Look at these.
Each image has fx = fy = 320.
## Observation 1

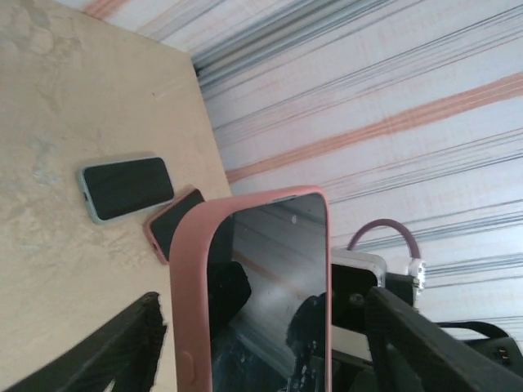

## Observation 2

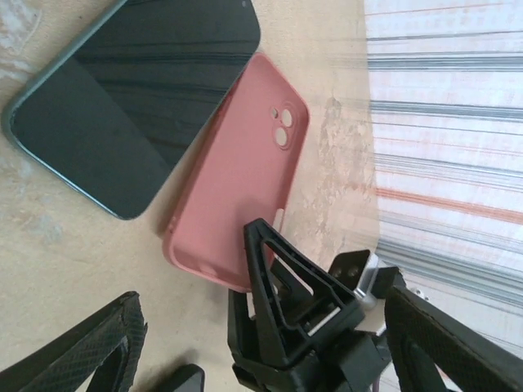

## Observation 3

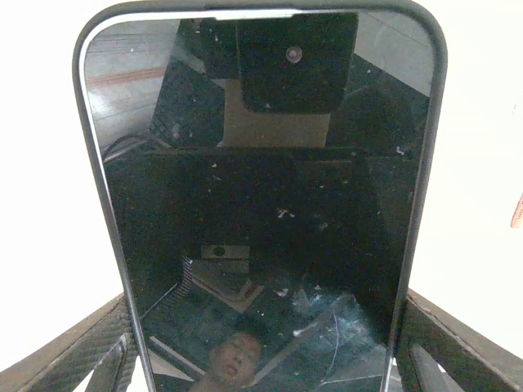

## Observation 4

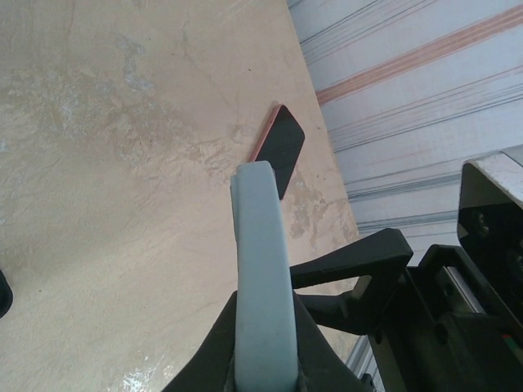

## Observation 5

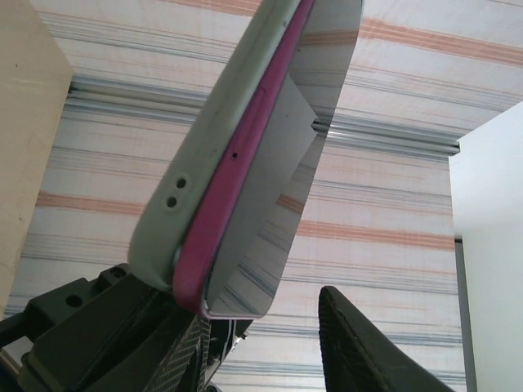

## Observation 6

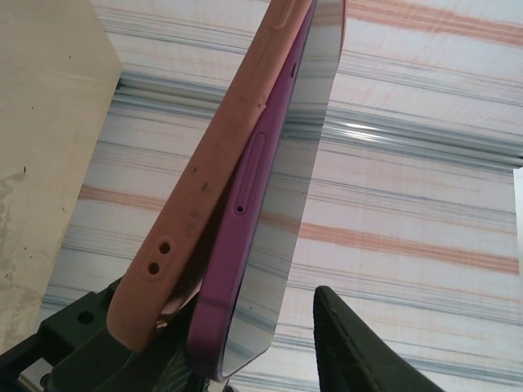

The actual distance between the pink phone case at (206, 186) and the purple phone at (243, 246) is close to 1.6 cm.
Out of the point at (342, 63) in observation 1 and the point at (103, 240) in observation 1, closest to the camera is the point at (103, 240) in observation 1.
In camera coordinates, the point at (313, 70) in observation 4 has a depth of 66.2 cm.
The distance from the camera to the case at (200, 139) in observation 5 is 7.2 cm.
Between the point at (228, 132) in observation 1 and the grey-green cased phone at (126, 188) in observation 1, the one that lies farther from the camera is the point at (228, 132) in observation 1.
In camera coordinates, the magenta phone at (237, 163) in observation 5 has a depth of 7.1 cm.
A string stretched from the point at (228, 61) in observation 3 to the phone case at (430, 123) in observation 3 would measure 4.9 cm.
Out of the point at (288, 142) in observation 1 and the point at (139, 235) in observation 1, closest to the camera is the point at (139, 235) in observation 1.
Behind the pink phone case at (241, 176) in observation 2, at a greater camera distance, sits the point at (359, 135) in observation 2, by 28.5 cm.
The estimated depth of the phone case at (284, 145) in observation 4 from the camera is 47.0 cm.
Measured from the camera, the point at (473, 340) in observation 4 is 11.2 cm away.
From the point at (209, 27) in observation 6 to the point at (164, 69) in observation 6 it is 17.4 cm.
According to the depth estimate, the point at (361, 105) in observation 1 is 62.6 cm from the camera.
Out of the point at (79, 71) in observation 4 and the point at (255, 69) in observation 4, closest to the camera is the point at (79, 71) in observation 4.
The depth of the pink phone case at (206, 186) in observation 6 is 7.4 cm.
